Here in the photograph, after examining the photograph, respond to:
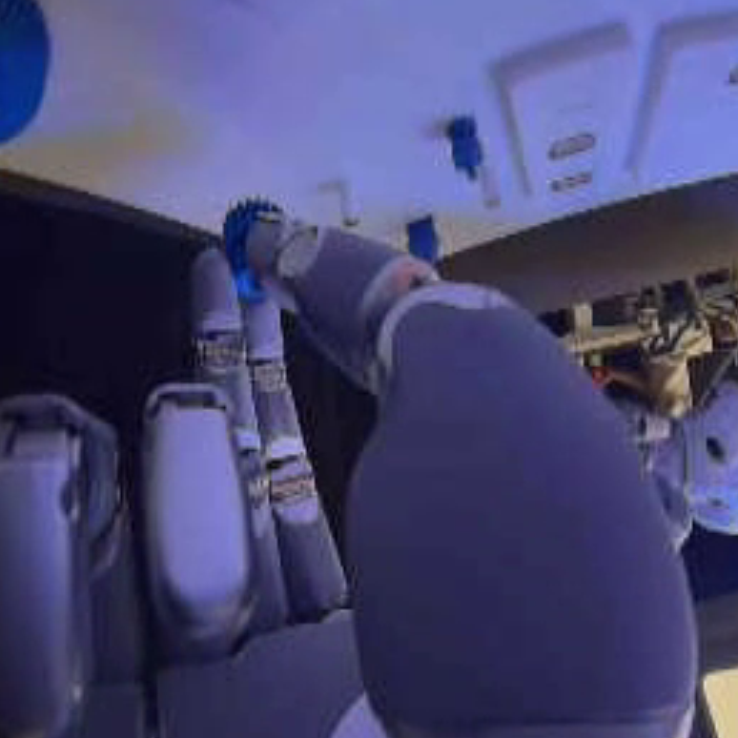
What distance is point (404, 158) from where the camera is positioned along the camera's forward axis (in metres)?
0.175

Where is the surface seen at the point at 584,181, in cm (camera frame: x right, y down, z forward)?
(12.6, -8.8, 19.6)

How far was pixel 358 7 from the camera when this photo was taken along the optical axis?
94 mm

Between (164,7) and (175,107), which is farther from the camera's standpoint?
(175,107)

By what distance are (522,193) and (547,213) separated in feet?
0.146

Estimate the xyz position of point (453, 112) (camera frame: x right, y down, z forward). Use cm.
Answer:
(3.6, -8.6, 14.7)

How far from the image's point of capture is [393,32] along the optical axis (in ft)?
0.346

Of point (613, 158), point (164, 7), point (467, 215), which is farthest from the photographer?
point (467, 215)

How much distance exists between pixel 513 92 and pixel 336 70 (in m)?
0.068

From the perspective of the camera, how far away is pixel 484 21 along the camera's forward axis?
0.340 feet

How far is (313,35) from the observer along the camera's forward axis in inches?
3.98

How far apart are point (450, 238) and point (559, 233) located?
0.319 ft

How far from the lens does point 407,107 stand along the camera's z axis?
0.462 feet

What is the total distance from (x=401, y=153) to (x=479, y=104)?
0.136 ft

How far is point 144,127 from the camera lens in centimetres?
11.6

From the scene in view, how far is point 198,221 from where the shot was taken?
0.613ft

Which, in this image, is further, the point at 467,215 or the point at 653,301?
the point at 653,301

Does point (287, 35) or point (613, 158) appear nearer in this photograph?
point (287, 35)

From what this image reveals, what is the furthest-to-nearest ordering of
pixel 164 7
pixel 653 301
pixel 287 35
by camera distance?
pixel 653 301, pixel 287 35, pixel 164 7

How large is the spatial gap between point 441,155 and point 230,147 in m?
0.099

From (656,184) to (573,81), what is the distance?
148mm

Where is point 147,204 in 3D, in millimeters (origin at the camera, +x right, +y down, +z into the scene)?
(-105, -64, 160)

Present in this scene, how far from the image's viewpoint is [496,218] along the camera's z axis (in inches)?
10.01
